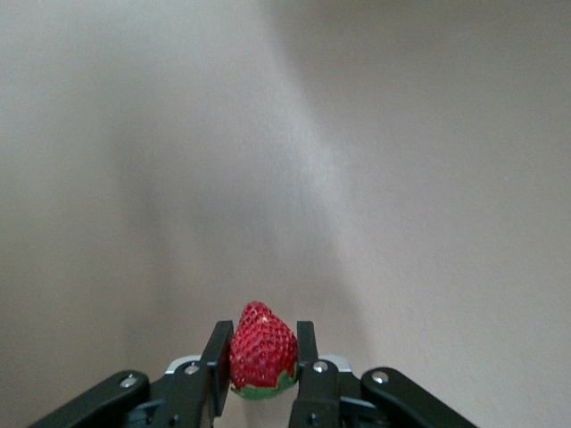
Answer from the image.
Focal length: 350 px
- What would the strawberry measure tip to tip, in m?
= 0.039
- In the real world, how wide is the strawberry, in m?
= 0.026
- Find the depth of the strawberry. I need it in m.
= 0.130
